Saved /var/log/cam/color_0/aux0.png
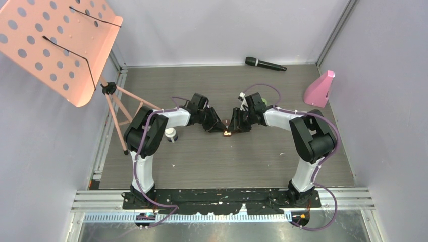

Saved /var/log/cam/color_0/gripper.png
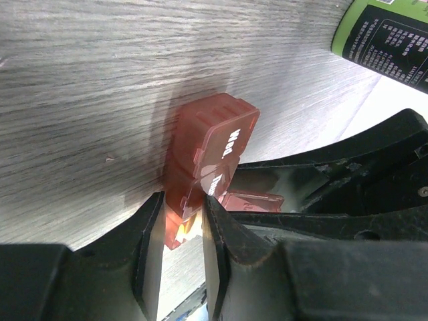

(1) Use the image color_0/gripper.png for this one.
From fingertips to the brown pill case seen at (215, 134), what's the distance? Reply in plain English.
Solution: The gap is 4.5cm.
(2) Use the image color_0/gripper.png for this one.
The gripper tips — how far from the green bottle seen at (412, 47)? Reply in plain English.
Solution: I estimate 18.0cm.
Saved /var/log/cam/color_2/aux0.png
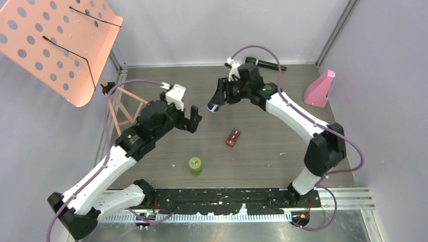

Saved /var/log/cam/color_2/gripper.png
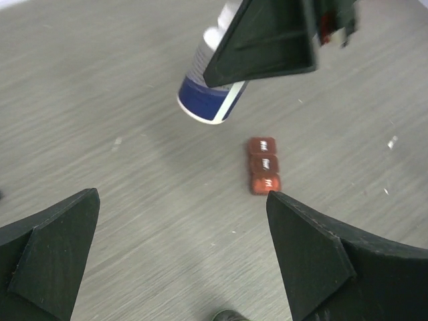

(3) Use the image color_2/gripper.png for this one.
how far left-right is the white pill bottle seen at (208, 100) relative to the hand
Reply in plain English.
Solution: I'd say 2.1cm to the right.
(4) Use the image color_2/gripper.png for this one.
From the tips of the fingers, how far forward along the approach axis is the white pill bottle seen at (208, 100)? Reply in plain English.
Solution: I'd say 10.5cm.
